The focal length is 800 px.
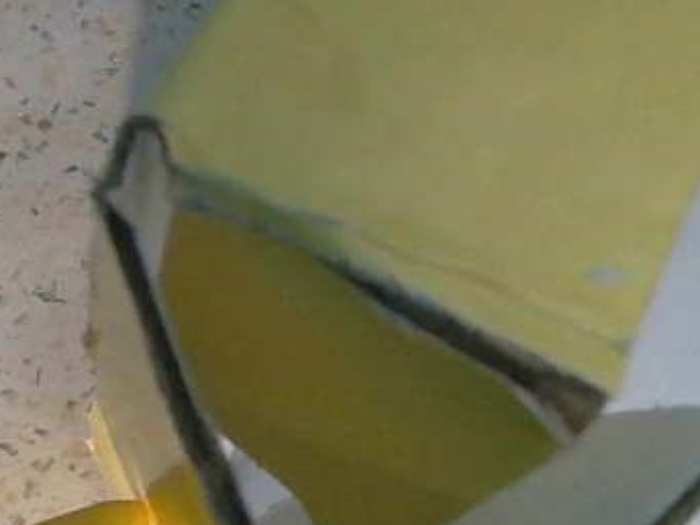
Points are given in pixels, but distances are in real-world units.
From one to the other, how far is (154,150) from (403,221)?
13 mm

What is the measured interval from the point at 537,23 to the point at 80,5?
0.158 meters

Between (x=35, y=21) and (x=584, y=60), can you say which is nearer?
(x=584, y=60)

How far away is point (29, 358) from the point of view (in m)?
0.158

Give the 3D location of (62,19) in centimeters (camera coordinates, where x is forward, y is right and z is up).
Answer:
(17.6, -6.6, 5.6)

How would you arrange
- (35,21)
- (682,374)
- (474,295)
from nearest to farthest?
(474,295)
(35,21)
(682,374)

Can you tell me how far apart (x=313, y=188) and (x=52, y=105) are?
0.149 m

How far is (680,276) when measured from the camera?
0.792 ft

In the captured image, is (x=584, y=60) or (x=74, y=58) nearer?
(x=584, y=60)

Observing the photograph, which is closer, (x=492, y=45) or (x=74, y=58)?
(x=492, y=45)

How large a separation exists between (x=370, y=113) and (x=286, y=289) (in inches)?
0.41

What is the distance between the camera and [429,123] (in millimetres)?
44

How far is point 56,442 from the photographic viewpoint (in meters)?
0.157

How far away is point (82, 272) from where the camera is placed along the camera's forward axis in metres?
0.166

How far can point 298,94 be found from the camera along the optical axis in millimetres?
43

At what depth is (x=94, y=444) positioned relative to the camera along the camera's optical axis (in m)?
0.151

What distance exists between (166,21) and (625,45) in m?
0.159

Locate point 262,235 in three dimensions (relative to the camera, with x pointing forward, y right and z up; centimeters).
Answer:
(4.0, -0.5, 0.1)

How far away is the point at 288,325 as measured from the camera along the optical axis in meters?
0.043

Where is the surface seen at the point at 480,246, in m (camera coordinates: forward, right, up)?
(0.041, 0.006, 0.001)

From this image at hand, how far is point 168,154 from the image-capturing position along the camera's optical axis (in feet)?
0.132

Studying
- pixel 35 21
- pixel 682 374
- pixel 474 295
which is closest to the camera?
pixel 474 295
